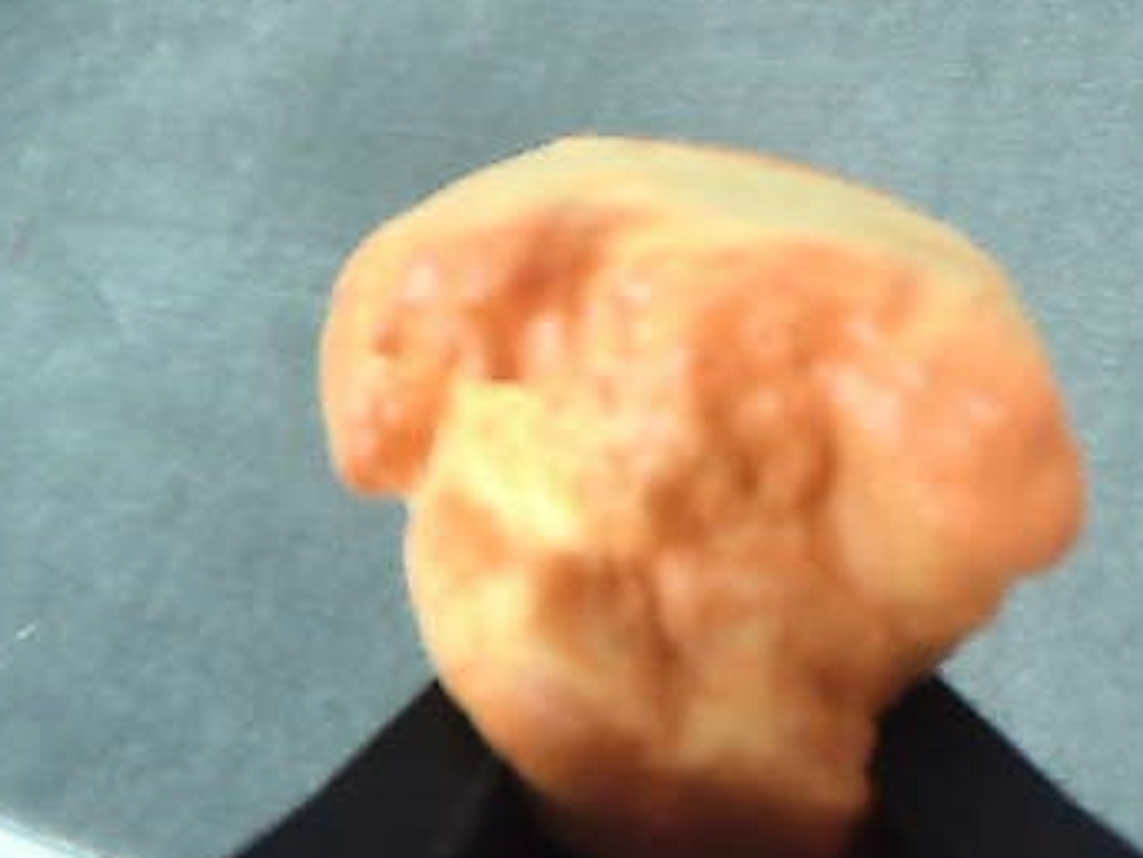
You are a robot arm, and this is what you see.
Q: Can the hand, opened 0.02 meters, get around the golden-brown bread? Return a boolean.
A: False
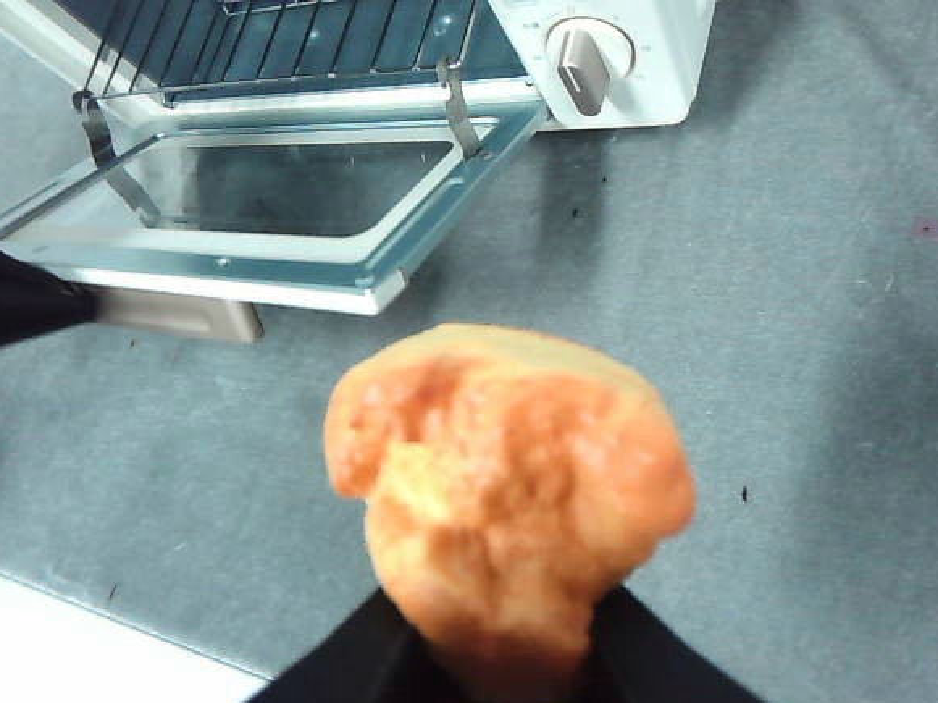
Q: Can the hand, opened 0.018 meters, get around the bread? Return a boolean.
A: False
